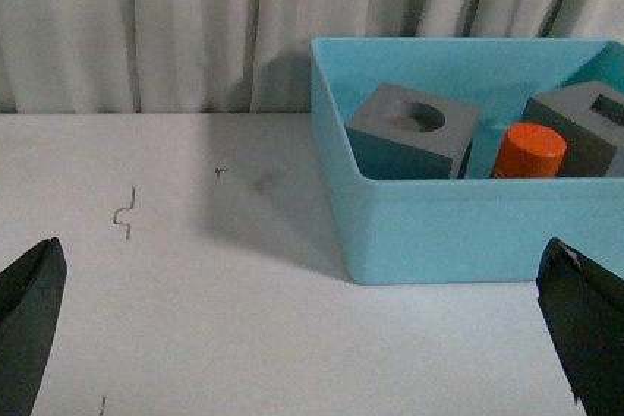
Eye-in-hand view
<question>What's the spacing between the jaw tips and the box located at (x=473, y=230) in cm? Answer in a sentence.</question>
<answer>The fingertips are 34.6 cm from the box located at (x=473, y=230).</answer>
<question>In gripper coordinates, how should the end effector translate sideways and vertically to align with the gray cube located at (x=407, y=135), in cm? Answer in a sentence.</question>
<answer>In the gripper's frame, pointing the fingers straight at the gray cube located at (x=407, y=135) calls for a shift of 12.6 cm right and 16.8 cm down.</answer>
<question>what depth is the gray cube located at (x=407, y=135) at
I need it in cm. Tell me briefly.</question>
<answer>Roughly 45.8 cm from the viewpoint.</answer>
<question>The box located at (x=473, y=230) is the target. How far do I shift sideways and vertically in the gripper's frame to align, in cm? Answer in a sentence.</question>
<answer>The sideways and vertical offset from the gripper's axis to the box located at (x=473, y=230) is 15.7 cm right and 19.9 cm down.</answer>
